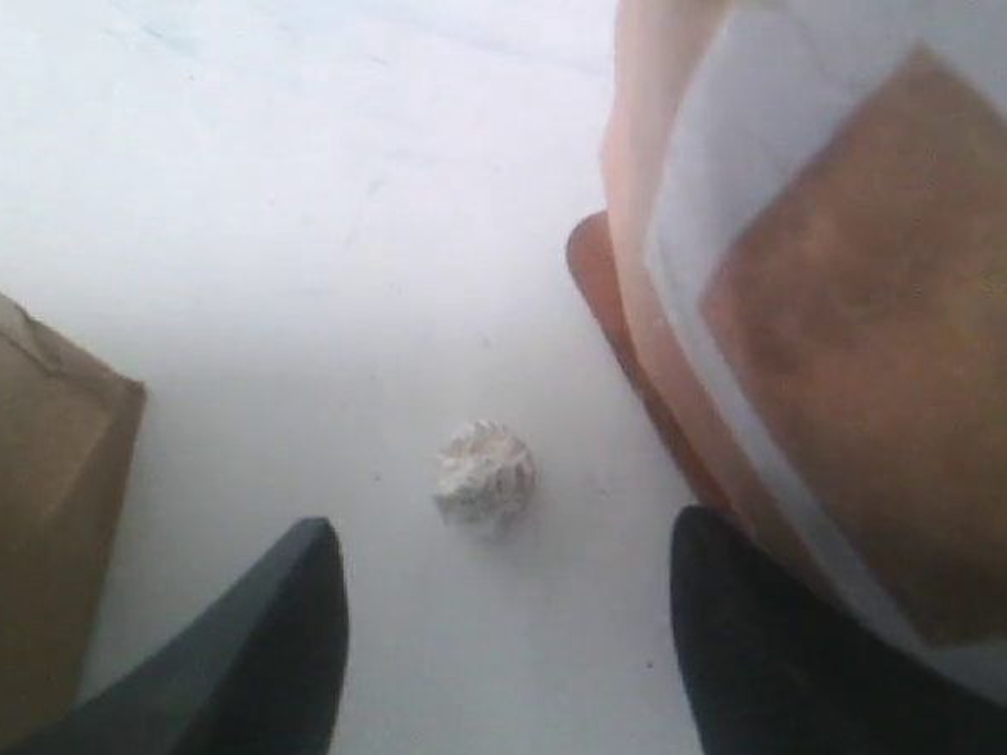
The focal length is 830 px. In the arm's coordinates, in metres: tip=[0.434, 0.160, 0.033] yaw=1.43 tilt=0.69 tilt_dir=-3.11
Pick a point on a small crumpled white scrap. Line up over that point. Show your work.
Small crumpled white scrap: pixel (484, 474)
Where the gripper would land: (501, 599)
Offset right in the image ≈ -0.003 m
Offset up in the image ≈ 0.022 m
Image right, in the arm's axes = (cos(yaw), sin(yaw)) = (cos(1.43), sin(1.43)) = (0.140, 0.990)
Image up, in the arm's axes = (-sin(yaw), cos(yaw)) = (-0.990, 0.140)
Move = offset right × image right + offset up × image up = -0.003 × (0.140, 0.990) + 0.022 × (-0.990, 0.140) = (-0.022, 0.000) m
Target = tip + move = (0.434, 0.160) + (-0.022, 0.000) = (0.412, 0.160) m
Length of the move = √((-0.022)² + 0.000²) = 0.022 m
Lined up to begin with (within 0.02 m)? 0.022 ≥ 0.02, so no
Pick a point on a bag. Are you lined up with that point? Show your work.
Bag: pixel (16, 508)
Where the gripper would land: (501, 599)
Offset right in the image ≈ -0.081 m
Offset up in the image ≈ 0.014 m
Image right, in the arm's axes = (cos(yaw), sin(yaw)) = (cos(1.43), sin(1.43)) = (0.140, 0.990)
Image up, in the arm's axes = (-sin(yaw), cos(yaw)) = (-0.990, 0.140)
Move = offset right × image right + offset up × image up = -0.081 × (0.140, 0.990) + 0.014 × (-0.990, 0.140) = (-0.025, -0.078) m
Target = tip + move = (0.434, 0.160) + (-0.025, -0.078) = (0.409, 0.082) m
Length of the move = √((-0.025)² + (-0.078)²) = 0.082 m
Lined up (within 0.02 m)? 0.082 ≥ 0.02, so no
